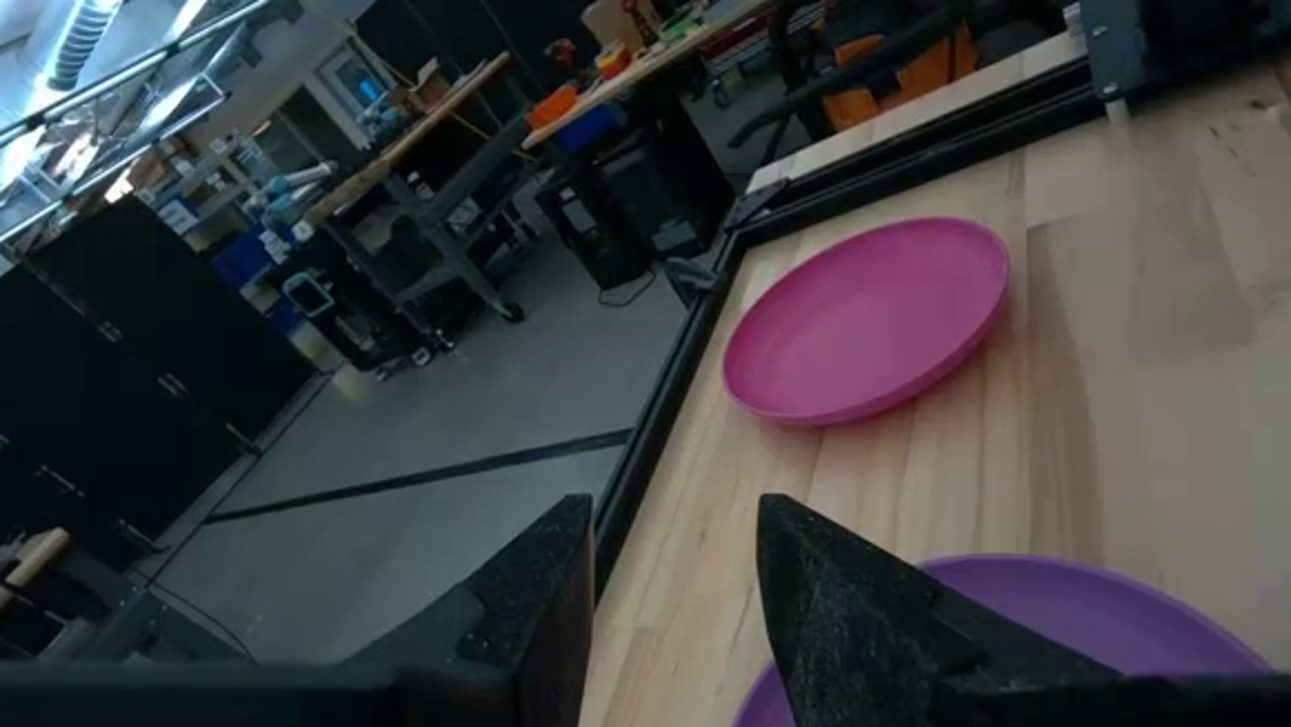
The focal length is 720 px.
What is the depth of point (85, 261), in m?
4.22
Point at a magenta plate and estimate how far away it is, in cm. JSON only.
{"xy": [876, 314], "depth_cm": 50.2}
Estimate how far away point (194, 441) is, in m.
4.51
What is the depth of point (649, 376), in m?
2.51
